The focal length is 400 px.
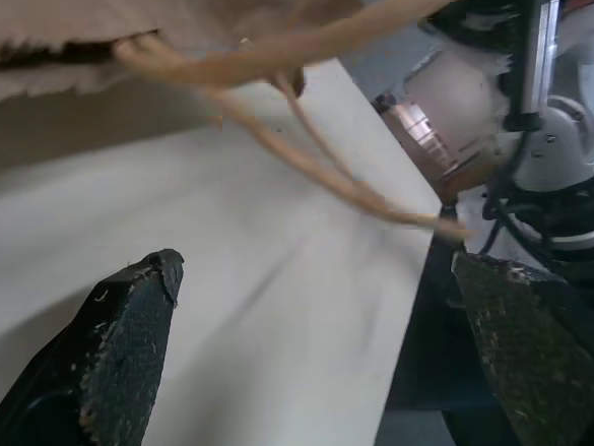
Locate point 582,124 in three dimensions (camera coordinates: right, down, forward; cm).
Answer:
(14.4, -5.0, 20.4)

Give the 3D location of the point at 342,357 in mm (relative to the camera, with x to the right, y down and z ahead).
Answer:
(22, 64, 190)

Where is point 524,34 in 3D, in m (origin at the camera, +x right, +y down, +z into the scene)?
(0.076, -0.063, 0.135)

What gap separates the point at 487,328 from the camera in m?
0.085

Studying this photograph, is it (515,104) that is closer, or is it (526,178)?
(515,104)

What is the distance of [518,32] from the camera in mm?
138

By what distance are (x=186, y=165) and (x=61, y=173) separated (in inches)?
2.37

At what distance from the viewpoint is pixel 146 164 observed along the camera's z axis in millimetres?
156

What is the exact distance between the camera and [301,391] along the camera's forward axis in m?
0.157

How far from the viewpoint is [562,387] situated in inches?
2.51

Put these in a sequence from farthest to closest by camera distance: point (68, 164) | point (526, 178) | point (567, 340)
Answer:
point (526, 178) → point (68, 164) → point (567, 340)

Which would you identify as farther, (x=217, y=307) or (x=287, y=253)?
(x=287, y=253)

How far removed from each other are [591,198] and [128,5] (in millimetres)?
242

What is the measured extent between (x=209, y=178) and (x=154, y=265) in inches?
3.99

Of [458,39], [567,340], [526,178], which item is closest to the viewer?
[567,340]

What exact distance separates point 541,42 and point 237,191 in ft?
0.438

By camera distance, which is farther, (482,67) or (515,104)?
(482,67)

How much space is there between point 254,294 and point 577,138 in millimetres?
183

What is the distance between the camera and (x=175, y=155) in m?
0.172

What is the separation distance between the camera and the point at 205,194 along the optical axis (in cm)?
17.5

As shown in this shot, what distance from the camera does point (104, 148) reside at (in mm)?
141

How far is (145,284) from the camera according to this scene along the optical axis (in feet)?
0.256

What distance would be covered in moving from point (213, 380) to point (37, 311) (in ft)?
0.187
